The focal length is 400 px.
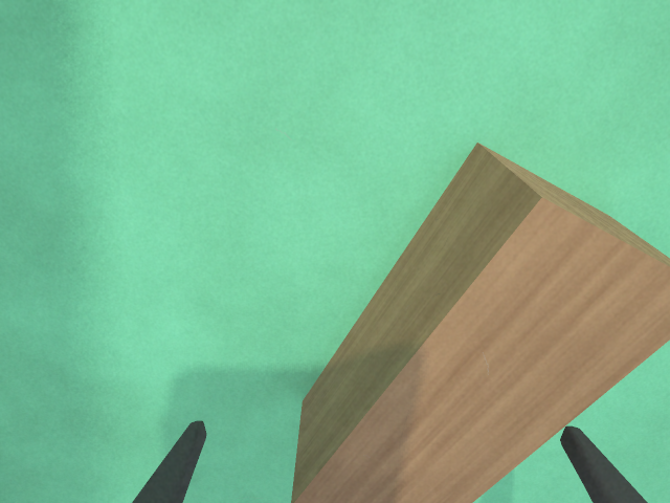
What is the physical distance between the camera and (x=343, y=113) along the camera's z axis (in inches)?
3.56

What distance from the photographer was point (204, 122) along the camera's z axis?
92 mm

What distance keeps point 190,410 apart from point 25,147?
9.5cm

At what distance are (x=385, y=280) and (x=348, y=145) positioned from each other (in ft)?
0.127

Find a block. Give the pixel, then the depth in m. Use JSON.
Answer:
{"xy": [481, 343], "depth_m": 0.077}

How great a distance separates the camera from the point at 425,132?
9.2 cm

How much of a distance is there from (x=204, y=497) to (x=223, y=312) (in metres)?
0.099

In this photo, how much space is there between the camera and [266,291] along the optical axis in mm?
115

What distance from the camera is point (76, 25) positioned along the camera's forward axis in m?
0.083

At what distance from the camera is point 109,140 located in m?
0.095

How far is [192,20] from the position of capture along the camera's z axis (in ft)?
0.269

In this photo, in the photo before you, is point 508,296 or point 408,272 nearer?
point 508,296

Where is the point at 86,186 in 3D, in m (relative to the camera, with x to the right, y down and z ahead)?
(-0.062, -0.016, 0.100)

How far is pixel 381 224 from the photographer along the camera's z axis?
0.104 meters

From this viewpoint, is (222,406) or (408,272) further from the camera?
(222,406)

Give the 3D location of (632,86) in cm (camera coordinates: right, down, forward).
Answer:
(6.5, -3.6, 8.7)

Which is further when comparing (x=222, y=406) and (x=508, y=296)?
(x=222, y=406)

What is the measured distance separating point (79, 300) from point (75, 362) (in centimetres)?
2.6
